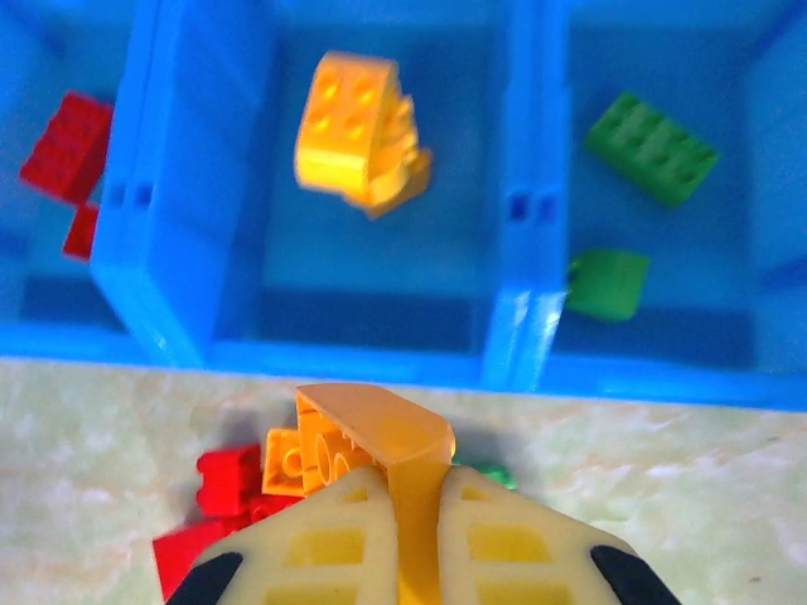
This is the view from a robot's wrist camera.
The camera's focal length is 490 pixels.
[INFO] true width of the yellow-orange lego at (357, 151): 5.5 centimetres
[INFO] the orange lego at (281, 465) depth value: 25.9 centimetres
